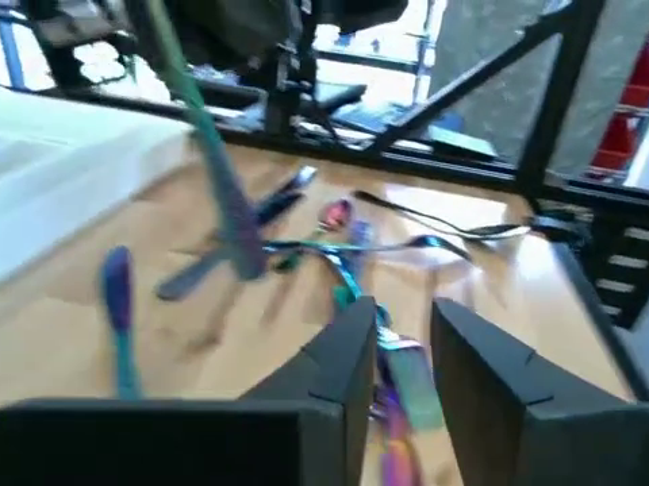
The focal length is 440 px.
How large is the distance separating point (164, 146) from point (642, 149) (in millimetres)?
2462

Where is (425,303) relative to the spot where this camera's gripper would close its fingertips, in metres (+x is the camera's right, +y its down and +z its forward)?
(0.061, 0.027, 0.232)

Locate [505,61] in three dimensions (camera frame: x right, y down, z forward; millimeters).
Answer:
(219, -220, 513)

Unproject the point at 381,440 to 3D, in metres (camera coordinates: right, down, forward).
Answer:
(0.030, 0.104, 0.227)

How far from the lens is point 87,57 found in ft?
0.772

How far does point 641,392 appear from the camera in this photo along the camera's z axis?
0.268m

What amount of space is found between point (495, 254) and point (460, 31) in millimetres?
1919

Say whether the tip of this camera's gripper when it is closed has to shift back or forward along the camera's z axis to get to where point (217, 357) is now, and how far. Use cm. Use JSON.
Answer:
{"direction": "forward", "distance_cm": 16.4}

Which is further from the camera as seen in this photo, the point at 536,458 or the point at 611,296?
the point at 611,296

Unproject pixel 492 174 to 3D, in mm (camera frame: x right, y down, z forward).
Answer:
(231, -94, 583)

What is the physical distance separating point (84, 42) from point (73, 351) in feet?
0.560

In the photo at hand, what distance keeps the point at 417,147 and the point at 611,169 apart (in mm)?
1954

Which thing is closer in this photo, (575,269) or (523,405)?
(523,405)

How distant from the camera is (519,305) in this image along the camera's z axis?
34.7 centimetres

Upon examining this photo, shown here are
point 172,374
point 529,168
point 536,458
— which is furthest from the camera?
point 529,168

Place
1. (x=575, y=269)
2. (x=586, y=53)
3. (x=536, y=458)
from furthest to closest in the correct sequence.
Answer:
(x=586, y=53) > (x=575, y=269) > (x=536, y=458)

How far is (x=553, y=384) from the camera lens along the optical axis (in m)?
0.062

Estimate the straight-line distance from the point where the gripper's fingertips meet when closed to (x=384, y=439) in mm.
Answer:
146

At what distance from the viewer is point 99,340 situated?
27.6 cm

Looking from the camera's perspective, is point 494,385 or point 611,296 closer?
point 494,385

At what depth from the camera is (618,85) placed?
183.8cm

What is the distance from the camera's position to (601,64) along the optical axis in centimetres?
183.1

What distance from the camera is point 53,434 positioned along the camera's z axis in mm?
37

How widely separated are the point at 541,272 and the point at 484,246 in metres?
0.060

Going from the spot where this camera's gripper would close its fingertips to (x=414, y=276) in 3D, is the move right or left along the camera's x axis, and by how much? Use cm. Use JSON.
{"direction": "right", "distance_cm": 5.9}

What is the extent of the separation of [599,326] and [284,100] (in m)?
0.469

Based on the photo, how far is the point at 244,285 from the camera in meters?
0.340
